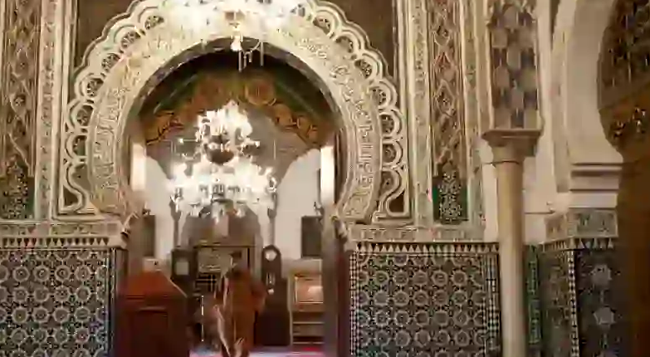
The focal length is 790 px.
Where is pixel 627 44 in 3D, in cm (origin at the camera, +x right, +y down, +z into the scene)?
(146, -65, 400)

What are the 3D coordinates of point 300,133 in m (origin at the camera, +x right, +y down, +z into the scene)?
(-0.17, -0.30, 5.33)

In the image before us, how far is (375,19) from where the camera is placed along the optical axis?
15.5 feet

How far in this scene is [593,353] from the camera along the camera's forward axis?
3.99 meters

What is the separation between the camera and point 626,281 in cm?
399

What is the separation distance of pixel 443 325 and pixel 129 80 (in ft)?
7.30

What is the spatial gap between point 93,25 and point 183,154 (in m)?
6.03

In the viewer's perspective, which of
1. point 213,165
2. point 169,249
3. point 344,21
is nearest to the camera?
point 344,21

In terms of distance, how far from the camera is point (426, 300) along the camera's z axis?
4.35m

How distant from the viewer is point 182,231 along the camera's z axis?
39.2 ft

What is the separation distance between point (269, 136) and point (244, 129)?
3342 mm

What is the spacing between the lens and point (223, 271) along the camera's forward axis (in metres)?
11.4

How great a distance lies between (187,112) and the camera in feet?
16.9

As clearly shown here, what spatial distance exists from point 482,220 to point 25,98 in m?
2.65

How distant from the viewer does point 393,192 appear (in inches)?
177

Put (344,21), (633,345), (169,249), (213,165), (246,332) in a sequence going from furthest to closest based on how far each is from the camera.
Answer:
(169,249) > (213,165) > (246,332) > (344,21) > (633,345)

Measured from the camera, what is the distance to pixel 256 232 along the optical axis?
473 inches

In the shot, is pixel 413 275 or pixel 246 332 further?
pixel 246 332

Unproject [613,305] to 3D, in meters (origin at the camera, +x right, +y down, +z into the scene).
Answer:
(1.42, 0.63, 4.02)

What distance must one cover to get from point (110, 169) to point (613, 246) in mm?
2673

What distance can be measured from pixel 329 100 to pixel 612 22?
60.3 inches

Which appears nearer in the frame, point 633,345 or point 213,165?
point 633,345

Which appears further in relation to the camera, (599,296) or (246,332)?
(246,332)
